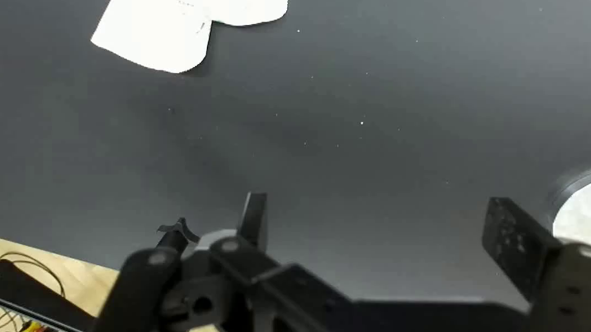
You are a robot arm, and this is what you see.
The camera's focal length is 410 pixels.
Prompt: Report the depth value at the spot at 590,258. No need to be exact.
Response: 11 centimeters, roughly.

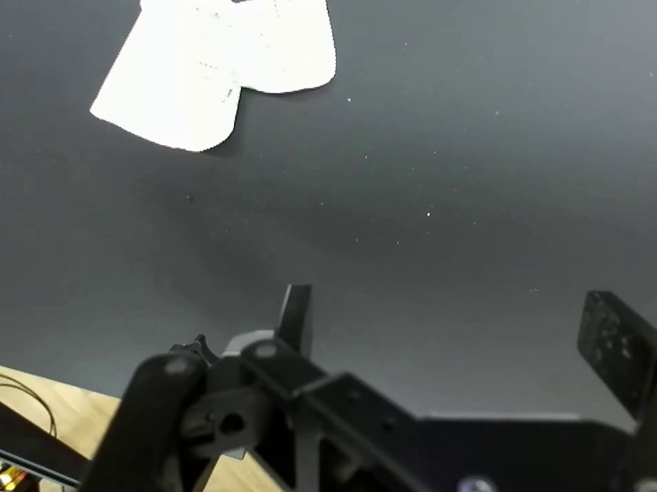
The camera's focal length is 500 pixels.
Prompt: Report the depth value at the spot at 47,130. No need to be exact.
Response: 58 centimeters, roughly.

